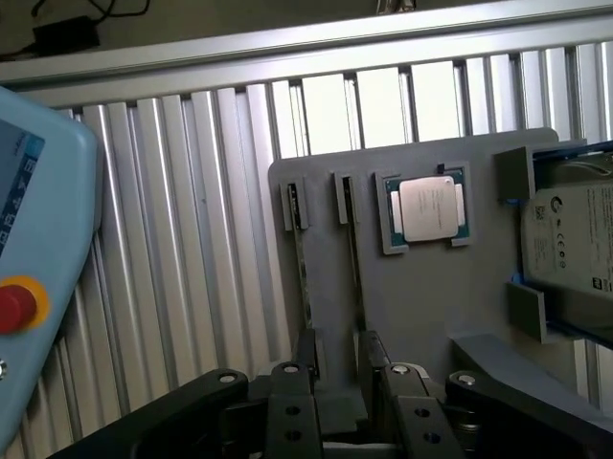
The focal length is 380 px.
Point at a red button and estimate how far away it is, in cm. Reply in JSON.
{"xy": [17, 303], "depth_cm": 22.9}
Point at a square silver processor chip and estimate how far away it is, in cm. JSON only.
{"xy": [431, 206], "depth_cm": 25.5}
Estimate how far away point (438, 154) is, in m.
0.27
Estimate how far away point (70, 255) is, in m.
0.24
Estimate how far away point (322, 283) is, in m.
0.27
